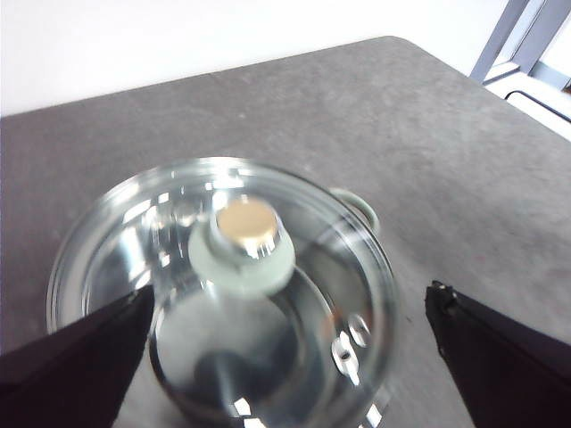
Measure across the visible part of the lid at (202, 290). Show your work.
Actual span ~ 25.1 cm
Endpoints: (50, 285), (396, 298)
Span in pixels = sqrt((396 - 50)**2 + (298 - 285)**2) = 346 px
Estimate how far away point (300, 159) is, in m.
0.625
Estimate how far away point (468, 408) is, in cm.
10.9
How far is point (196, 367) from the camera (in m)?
0.372
